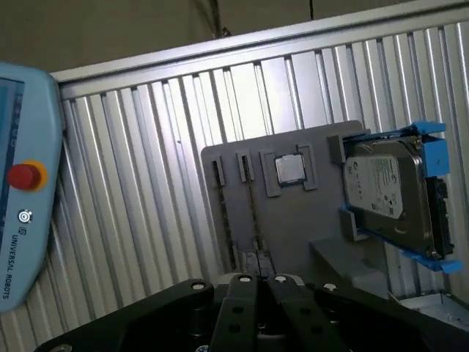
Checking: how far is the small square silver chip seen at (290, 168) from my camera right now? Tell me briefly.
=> The small square silver chip seen at (290, 168) sits 35.2 centimeters from the camera.
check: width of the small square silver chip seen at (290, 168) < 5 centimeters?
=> Yes.
